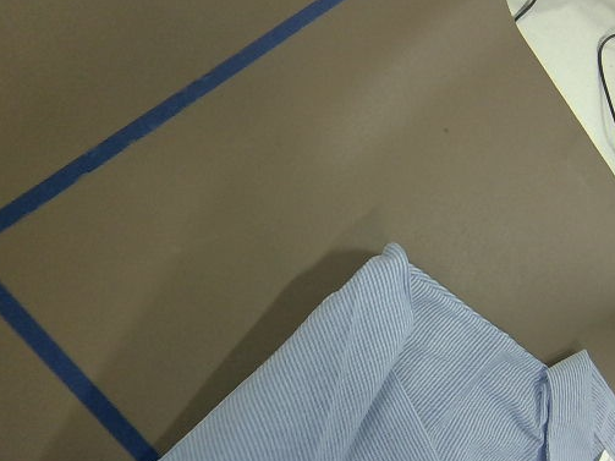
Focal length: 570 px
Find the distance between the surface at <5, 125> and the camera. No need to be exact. The surface at <5, 125> is at a depth of 0.30m.
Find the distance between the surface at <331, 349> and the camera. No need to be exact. The surface at <331, 349> is at a depth of 0.32m.
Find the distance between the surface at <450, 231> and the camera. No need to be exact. The surface at <450, 231> is at a depth of 0.40m.
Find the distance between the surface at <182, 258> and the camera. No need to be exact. The surface at <182, 258> is at a depth of 0.32m.
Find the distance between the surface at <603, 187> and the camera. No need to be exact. The surface at <603, 187> is at a depth of 0.46m.
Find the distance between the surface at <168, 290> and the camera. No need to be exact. The surface at <168, 290> is at a depth of 0.32m.
